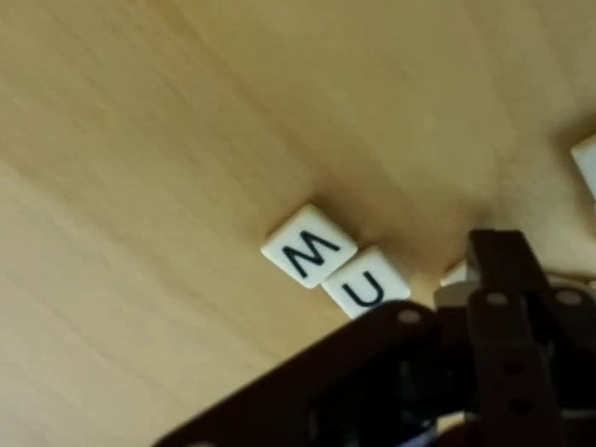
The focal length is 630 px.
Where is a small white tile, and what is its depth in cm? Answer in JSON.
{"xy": [308, 247], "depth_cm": 16.4}
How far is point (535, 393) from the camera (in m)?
0.09
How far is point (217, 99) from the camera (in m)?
0.15
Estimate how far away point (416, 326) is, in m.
0.12
